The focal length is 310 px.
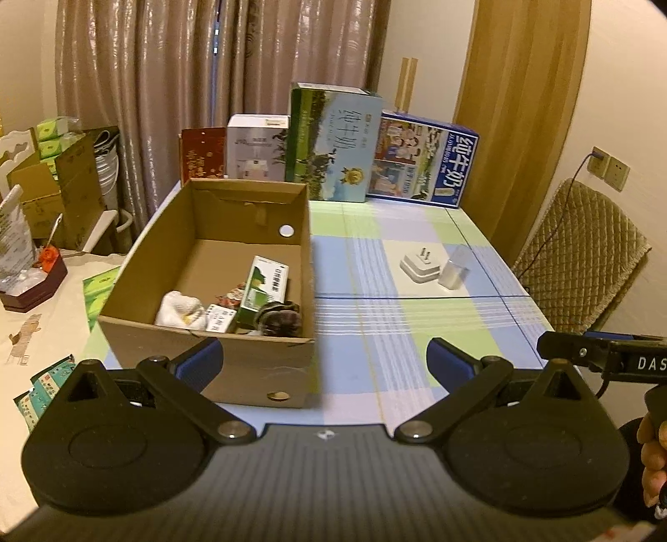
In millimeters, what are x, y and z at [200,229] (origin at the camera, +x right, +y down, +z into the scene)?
(-240, -66, 562)

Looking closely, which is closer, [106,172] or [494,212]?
[494,212]

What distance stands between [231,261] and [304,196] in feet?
0.568

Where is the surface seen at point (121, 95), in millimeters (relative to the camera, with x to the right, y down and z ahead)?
(-1067, -881, 1182)

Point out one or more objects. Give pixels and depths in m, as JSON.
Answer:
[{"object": "cardboard box", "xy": [217, 267], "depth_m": 0.519}]

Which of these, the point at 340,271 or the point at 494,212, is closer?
the point at 340,271

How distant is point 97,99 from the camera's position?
3.989ft

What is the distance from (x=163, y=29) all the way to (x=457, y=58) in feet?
4.482

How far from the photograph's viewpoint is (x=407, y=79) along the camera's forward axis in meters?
1.014

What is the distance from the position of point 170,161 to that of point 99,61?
79.3 centimetres

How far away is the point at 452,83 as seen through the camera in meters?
0.752

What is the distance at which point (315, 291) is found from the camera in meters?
0.509

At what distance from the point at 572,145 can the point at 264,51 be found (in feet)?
4.631

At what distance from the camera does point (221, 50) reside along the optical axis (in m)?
1.173

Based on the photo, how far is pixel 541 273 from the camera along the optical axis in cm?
92.3

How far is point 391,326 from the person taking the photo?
0.465 m

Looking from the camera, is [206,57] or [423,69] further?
[206,57]

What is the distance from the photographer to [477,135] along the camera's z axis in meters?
0.704
